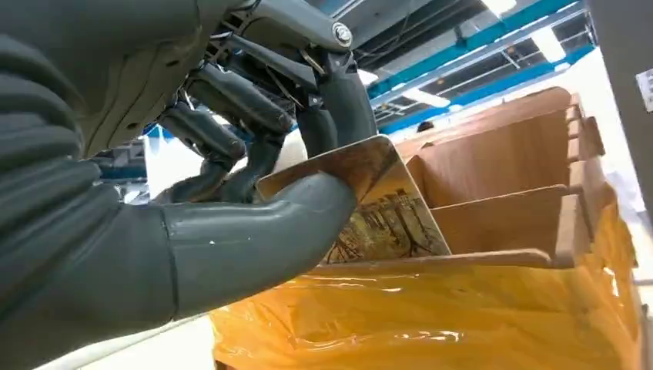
whats closer to the camera the spot at pixel (564,116) or the spot at pixel (595,315)
1) the spot at pixel (564,116)
2) the spot at pixel (595,315)
Answer:
2)
From where this photo was taken, how far away is the spot at pixel (481,226)?
1) 6.8 cm
2) 12.2 cm
Answer:
2)
The spot at pixel (474,216) or the spot at pixel (576,206), which one's closer?
1) the spot at pixel (474,216)
2) the spot at pixel (576,206)
Answer:
2)
What's the camera depth reading for the spot at pixel (510,108)?
1) 12.0 cm
2) 20.8 cm
3) 6.9 cm
4) 36.2 cm
Answer:
2)
